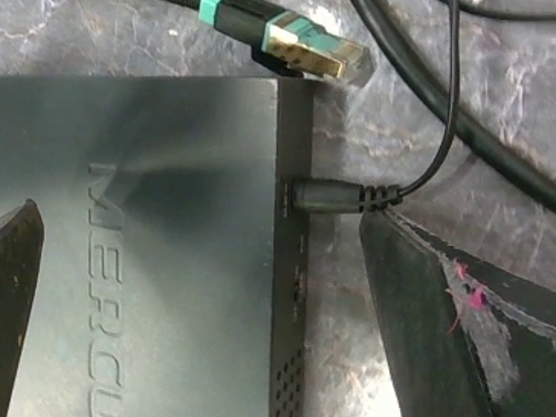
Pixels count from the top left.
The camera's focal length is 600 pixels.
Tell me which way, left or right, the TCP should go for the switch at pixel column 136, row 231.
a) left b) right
a)
